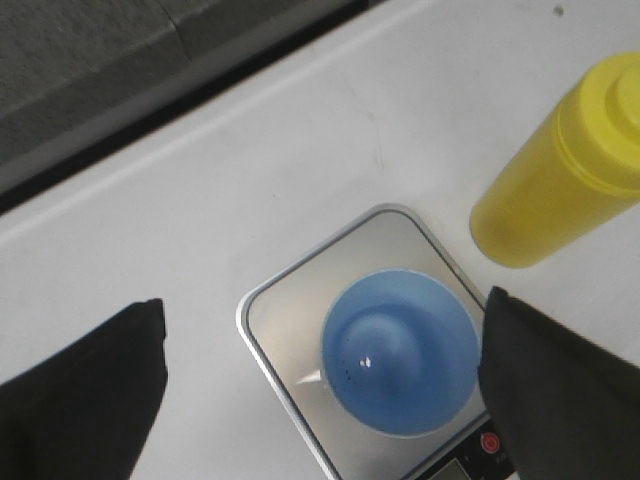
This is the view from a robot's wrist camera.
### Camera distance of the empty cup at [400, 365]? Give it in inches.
11.3 in

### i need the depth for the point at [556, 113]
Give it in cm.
23.0 cm

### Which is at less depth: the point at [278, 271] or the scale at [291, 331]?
the scale at [291, 331]

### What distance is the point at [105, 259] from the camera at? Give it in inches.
14.1 in

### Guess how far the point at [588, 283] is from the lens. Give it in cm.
35.2 cm

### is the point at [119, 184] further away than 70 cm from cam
no

